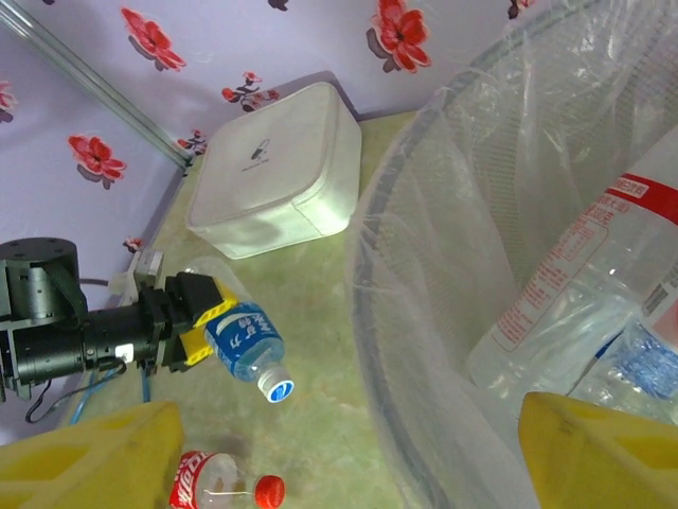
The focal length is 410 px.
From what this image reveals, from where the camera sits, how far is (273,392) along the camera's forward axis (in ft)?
1.367

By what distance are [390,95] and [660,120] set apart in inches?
18.89

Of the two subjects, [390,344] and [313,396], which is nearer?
[390,344]

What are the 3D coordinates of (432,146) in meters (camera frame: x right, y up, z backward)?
(0.044, 0.053, -0.200)

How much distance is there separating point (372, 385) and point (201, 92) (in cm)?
75.8

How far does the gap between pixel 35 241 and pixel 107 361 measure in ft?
0.405

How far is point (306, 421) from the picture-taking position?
1.538 feet

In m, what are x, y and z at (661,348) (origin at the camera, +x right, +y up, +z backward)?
(0.146, -0.042, -0.186)

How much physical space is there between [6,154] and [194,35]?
0.388 m

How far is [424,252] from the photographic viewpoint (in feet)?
0.663

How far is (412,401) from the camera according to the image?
0.155 meters

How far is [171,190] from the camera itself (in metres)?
0.956

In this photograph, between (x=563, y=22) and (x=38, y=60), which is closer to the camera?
(x=563, y=22)

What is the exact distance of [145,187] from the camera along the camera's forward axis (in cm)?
91.3

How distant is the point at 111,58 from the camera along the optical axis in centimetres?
75.2

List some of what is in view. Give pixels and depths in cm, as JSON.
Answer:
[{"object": "binned bottle", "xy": [593, 266], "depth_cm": 21.5}]

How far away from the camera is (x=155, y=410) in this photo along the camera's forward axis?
3.31 inches

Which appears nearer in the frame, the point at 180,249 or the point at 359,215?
the point at 359,215
